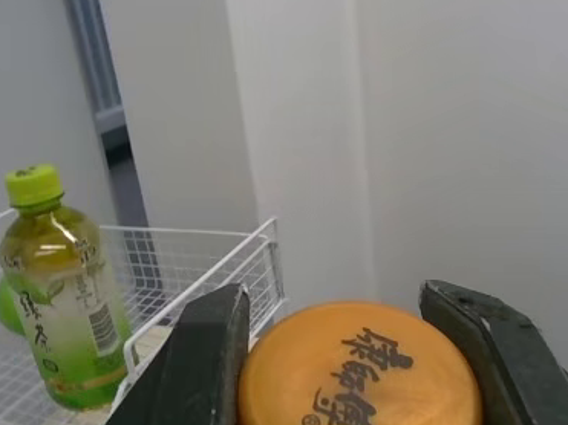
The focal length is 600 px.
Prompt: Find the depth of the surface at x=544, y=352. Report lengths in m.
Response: about 0.072 metres

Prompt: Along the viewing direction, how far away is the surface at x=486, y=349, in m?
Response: about 0.073 metres

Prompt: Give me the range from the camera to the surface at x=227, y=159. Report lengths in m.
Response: about 0.844 metres

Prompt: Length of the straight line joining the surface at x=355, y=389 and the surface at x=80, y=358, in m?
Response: about 0.322 metres

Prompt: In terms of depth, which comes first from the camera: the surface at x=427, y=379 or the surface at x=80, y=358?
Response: the surface at x=427, y=379

